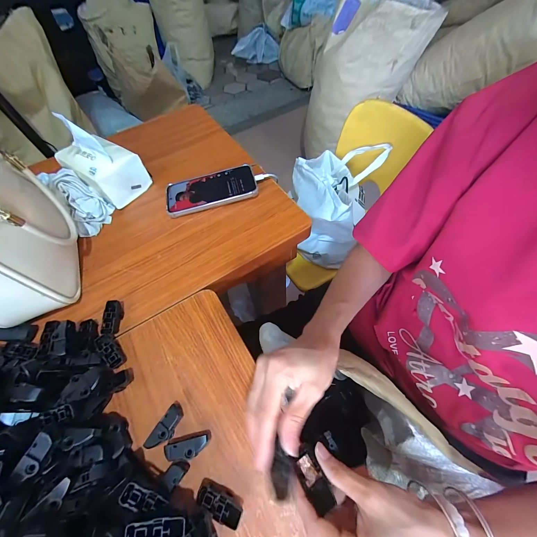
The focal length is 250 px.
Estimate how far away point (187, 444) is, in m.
0.26
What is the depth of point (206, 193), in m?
0.46
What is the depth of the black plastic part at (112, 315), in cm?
34.9
